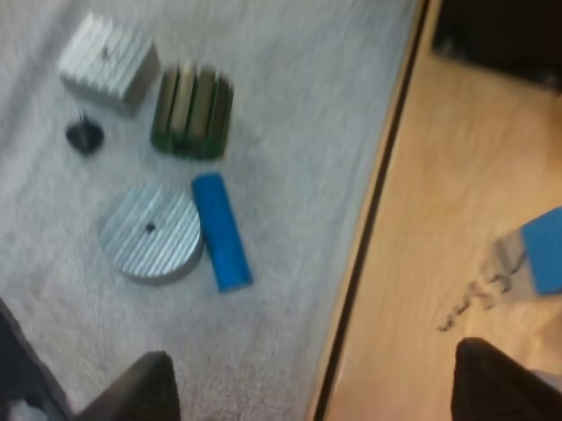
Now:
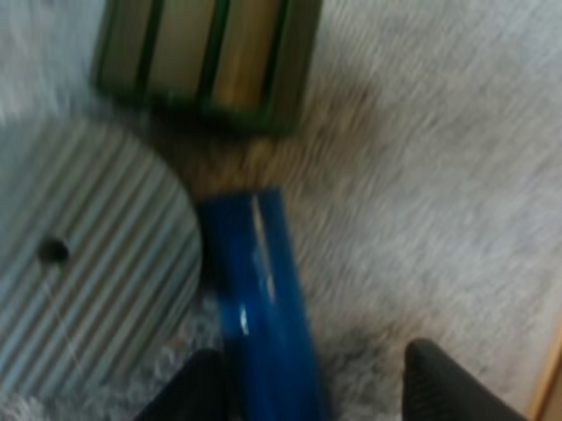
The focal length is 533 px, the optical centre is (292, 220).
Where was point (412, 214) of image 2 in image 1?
[279, 180]
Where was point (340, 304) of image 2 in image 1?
[251, 217]
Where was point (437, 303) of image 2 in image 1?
[293, 214]
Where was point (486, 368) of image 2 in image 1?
[317, 240]
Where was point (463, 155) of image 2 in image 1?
[298, 157]
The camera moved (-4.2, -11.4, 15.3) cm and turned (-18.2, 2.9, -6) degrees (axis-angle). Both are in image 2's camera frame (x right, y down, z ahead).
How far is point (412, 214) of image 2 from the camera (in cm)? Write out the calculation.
Same point in image 1: (279, 180)
Lens distortion: small
Without the rotation = (279, 180) rotated by (18.2, -2.9, 6) degrees = (264, -4)
Shift in y = -4 − 214 = -218 px
Pixels from centre = -4 − 220 = -224 px
Depth = (focal length × move down − pixels from centre × move ahead) / shift = (533 × (-11.4) − (-224) × 15.3) / (-218) = (-6076.2 − (-3427.2)) / (-218) = -2649 / (-218) = 12.2 cm
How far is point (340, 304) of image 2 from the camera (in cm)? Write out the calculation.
Same point in image 1: (251, 217)
Lens distortion: small
Without the rotation = (251, 217) rotated by (18.2, -2.9, 6) degrees = (230, 35)
Shift in y = 35 − 304 = -269 px
Pixels from centre = 35 − 220 = -185 px
Depth = (focal length × move down − pixels from centre × move ahead) / shift = (533 × (-11.4) − (-185) × 15.3) / (-269) = (-6076.2 − (-2830.5)) / (-269) = -3245.7 / (-269) = 12.1 cm
